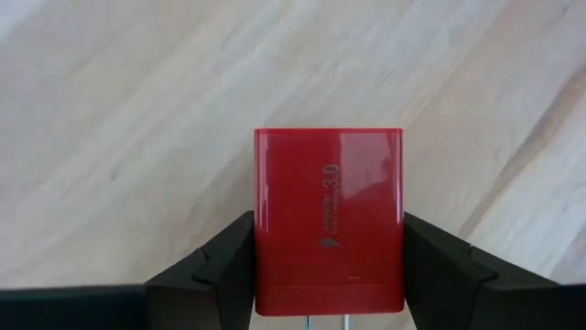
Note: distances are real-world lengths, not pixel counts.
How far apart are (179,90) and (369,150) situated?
0.256 feet

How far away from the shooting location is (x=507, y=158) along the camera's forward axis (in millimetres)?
131

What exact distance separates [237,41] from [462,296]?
0.114 meters

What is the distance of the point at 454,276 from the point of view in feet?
0.219

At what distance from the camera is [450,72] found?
13.0cm

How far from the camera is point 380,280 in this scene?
0.087 metres

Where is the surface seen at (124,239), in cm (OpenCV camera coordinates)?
(-6.5, 2.7, 11.2)

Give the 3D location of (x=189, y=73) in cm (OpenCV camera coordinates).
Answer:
(-4.2, -3.7, 11.7)

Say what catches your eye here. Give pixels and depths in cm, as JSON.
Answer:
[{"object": "red charger block", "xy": [328, 211], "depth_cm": 8.7}]

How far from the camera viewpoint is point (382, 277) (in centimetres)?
8.7

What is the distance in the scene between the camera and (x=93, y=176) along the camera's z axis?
0.367 ft

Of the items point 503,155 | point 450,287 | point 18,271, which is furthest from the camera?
point 503,155

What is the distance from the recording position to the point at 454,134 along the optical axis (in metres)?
0.129

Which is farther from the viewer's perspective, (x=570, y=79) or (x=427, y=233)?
(x=570, y=79)

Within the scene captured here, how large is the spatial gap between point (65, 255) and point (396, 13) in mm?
165

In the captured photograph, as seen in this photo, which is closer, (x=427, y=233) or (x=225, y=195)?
(x=427, y=233)

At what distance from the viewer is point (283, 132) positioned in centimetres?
8.6

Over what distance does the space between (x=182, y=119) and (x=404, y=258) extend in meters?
0.094
